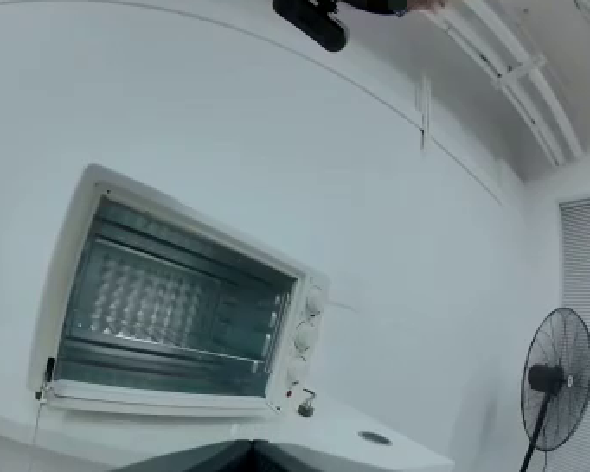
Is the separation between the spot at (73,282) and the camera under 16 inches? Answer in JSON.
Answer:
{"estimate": true}
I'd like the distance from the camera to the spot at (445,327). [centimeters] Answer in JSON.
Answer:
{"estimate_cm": 120.9}
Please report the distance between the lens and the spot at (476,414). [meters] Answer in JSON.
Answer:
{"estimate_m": 1.244}
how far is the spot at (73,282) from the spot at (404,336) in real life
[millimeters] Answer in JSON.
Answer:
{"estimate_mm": 1185}
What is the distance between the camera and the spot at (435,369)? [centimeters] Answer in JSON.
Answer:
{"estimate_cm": 112.6}
